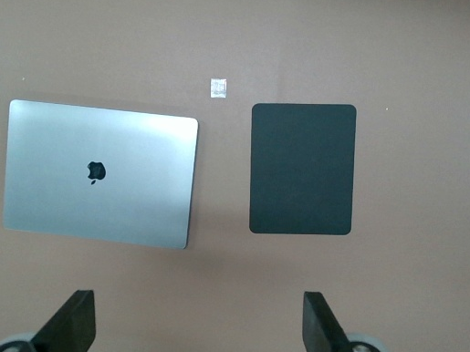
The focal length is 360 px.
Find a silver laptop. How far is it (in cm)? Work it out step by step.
Location: (94, 173)
Edges: (6, 164), (191, 184)
Apparent span = √((191 − 6)² + (184 − 164)²) = 186 px
Real span ≈ 30.0 cm
Distance = focal length × real span / apparent span = 360 × 30.0 / 186 = 58.1 cm
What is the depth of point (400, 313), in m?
0.57
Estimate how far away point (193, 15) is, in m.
0.55
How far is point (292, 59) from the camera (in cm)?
54.9
